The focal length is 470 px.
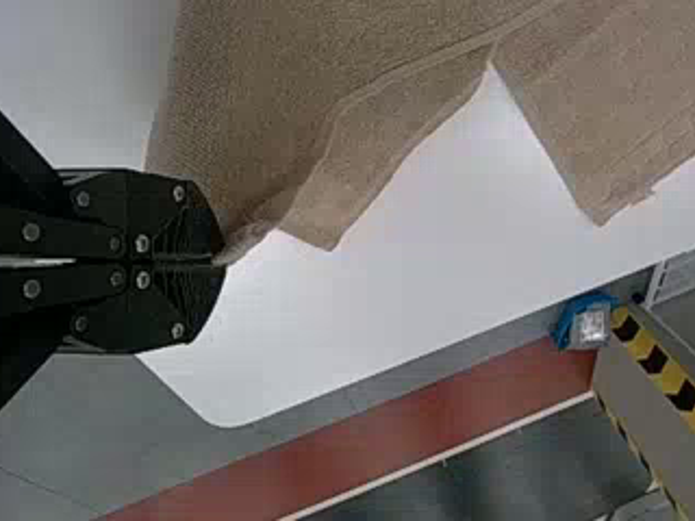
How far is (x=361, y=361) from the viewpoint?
54.3 centimetres

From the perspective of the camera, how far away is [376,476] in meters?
2.804

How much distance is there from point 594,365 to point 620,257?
7.983 ft

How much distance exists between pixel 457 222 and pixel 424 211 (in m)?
0.039

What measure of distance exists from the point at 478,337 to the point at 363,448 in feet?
3.035

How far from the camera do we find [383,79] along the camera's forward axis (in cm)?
31.8

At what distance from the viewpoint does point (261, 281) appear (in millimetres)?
423

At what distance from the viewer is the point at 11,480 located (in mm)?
1915

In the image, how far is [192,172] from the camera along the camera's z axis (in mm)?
317

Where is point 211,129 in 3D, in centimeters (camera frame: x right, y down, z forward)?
(-8.6, -8.4, 30.6)

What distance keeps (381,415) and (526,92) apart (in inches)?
86.02

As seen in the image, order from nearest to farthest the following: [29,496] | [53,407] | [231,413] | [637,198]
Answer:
[637,198]
[231,413]
[53,407]
[29,496]

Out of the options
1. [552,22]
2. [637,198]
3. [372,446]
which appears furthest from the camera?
[372,446]

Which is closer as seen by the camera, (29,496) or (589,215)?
(589,215)

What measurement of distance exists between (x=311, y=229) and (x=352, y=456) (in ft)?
7.936

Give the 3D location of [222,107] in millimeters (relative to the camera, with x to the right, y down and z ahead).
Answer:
(-78, -96, 301)

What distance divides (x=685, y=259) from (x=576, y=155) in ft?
6.618

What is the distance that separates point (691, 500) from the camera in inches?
82.13

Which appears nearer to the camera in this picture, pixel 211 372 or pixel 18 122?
pixel 18 122

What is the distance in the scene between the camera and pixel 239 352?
18.86 inches

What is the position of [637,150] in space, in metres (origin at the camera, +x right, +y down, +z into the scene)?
(0.276, -0.105, 0.426)

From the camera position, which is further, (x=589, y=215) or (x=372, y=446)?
(x=372, y=446)

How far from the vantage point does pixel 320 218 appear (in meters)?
0.392
